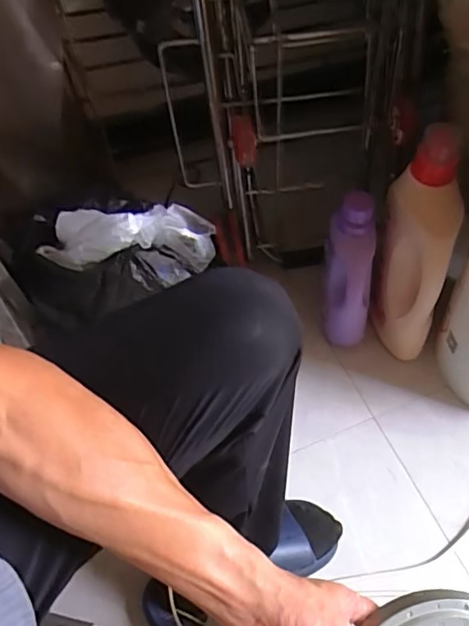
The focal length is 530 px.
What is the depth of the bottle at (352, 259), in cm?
86.1
